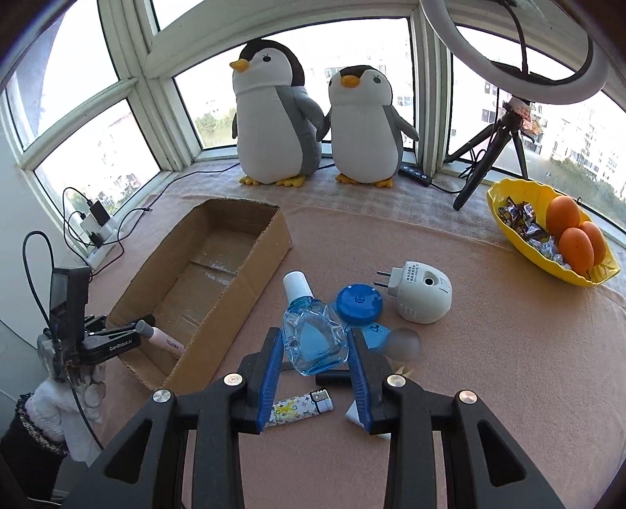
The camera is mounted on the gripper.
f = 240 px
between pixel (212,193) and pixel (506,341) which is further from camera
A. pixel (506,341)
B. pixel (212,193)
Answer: B. pixel (212,193)
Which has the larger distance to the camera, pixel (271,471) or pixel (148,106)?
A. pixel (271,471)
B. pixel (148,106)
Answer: B. pixel (148,106)
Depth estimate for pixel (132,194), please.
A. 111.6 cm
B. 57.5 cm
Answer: B. 57.5 cm
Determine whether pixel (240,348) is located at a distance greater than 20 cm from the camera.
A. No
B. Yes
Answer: B. Yes
